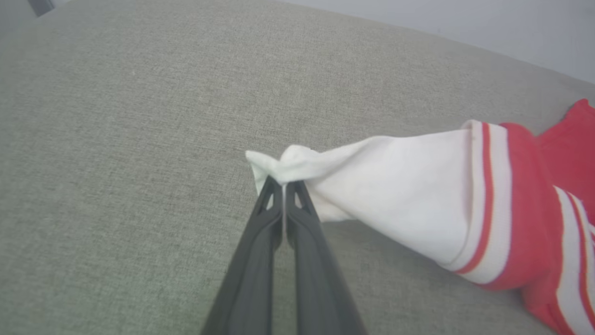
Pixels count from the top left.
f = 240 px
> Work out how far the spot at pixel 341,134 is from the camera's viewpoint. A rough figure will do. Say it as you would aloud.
one hundred eighty-six millimetres
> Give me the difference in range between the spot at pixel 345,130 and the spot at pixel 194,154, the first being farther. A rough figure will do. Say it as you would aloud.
twenty-seven millimetres
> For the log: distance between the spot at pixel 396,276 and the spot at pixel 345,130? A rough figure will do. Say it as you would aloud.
one hundred seven millimetres
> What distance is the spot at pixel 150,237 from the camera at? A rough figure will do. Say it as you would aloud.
one hundred thirty-two millimetres
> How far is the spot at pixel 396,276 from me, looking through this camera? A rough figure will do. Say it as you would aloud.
one hundred forty millimetres
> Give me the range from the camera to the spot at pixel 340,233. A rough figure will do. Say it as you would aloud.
one hundred forty-eight millimetres
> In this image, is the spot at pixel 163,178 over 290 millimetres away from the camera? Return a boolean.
false
